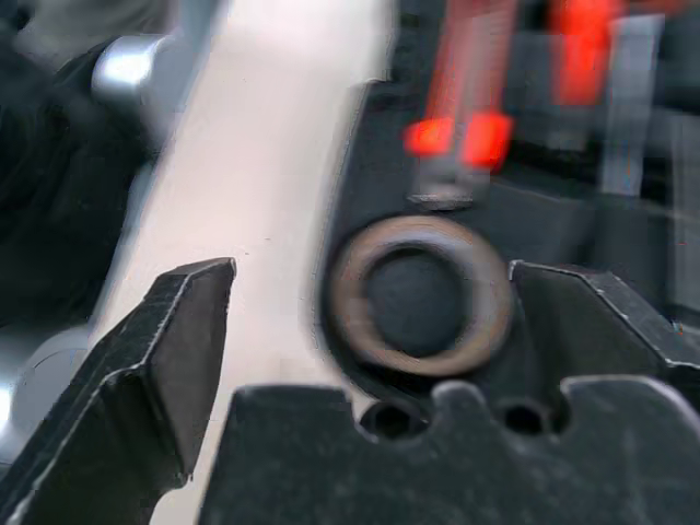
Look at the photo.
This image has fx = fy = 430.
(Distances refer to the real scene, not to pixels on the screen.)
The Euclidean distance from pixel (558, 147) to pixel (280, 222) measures 4.2 in.
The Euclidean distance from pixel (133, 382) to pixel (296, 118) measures 6.0 in.
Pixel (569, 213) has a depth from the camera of 5.7 in.
